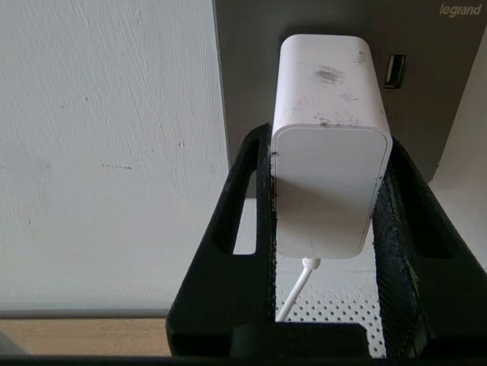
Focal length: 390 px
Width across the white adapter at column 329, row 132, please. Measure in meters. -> 0.029 meters wide.
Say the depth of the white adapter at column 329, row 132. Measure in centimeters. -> Roughly 9.1 centimeters.
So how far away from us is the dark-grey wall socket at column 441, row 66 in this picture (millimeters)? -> About 130 millimeters.
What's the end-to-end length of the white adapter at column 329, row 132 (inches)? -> My estimate is 2.7 inches.
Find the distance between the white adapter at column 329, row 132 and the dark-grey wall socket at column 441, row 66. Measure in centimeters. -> About 6.3 centimeters apart.
